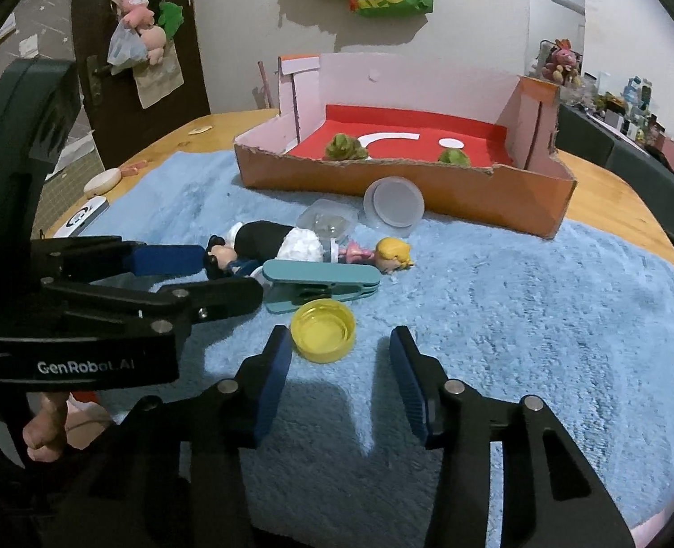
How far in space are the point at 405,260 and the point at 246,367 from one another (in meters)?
0.105

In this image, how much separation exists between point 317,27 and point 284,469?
145.9 cm

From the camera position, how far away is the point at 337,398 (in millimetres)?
111

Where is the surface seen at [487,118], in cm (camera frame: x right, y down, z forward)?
(19.1, -19.4, 27.1)

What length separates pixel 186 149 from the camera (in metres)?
0.365

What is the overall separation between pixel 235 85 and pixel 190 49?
39.4cm

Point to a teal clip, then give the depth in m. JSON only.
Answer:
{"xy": [324, 284], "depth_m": 0.138}

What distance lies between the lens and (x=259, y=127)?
23.8 centimetres

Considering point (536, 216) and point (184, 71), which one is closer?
point (536, 216)

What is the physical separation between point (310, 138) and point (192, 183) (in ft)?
0.497

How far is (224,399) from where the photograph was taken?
0.069 meters

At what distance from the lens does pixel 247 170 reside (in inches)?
8.82

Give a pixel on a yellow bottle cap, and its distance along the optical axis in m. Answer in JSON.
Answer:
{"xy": [324, 338], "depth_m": 0.128}

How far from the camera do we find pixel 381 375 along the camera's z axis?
0.382ft

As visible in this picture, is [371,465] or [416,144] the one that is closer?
[371,465]

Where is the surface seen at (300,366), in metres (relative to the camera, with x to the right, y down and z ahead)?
(-0.017, 0.043, 0.122)

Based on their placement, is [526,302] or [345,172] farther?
[345,172]

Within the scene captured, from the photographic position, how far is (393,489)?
84 mm

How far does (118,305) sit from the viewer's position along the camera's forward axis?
0.257ft
